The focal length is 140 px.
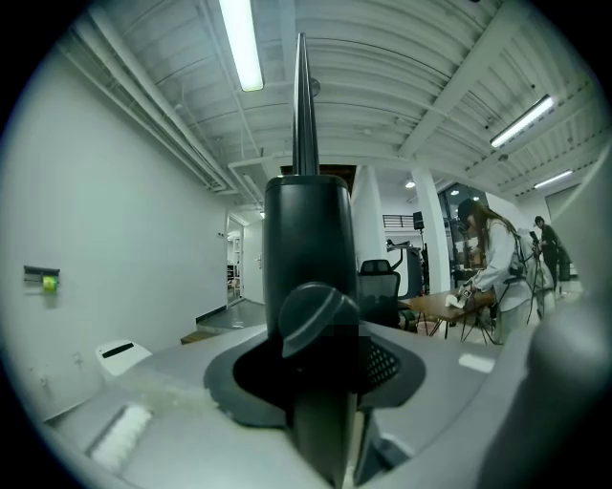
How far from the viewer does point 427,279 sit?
2135mm

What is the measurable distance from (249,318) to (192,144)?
2.577 m

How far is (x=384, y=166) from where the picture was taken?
6.360 feet

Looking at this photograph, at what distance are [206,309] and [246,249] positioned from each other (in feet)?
6.054

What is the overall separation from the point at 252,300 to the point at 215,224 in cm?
197.5

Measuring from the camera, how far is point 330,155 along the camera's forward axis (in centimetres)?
178.1

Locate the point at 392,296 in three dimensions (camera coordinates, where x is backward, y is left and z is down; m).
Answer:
(-1.348, -0.895, 0.534)

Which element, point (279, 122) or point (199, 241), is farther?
point (199, 241)

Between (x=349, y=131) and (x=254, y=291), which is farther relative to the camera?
(x=254, y=291)

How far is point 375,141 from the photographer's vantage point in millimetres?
1727

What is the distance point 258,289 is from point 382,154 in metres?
3.678

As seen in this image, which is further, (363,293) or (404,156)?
(404,156)

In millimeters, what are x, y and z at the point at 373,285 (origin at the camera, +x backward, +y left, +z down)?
(-1446, -708, 422)

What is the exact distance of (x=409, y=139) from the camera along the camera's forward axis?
1.537 meters

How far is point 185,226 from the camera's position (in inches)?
65.20

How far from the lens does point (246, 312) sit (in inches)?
96.08

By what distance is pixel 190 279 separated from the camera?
1.708 metres

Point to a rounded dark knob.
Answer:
[315, 314]
